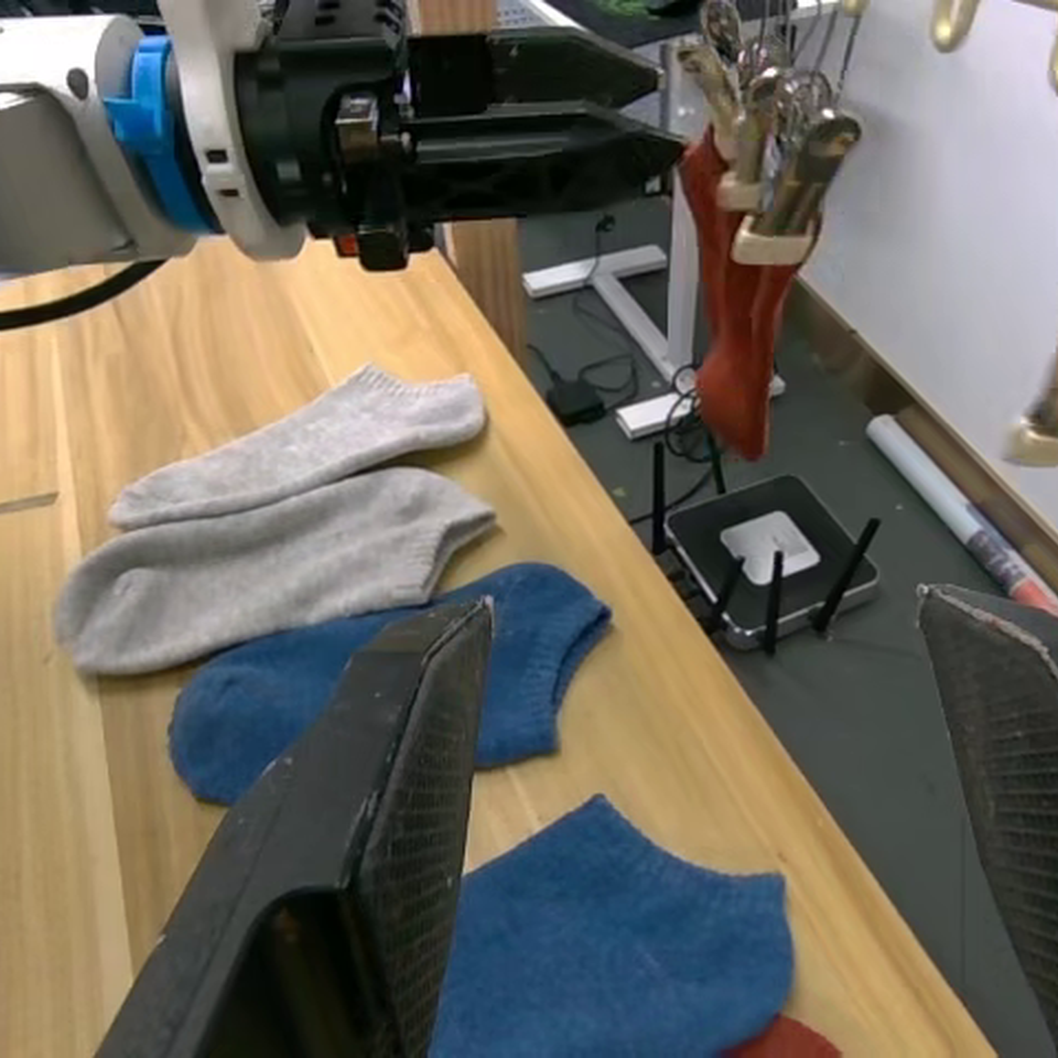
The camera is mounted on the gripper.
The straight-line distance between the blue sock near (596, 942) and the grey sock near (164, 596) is 24.6 centimeters.
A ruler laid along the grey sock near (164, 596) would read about 19.2 centimeters.
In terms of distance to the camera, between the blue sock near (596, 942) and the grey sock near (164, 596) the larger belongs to the grey sock.
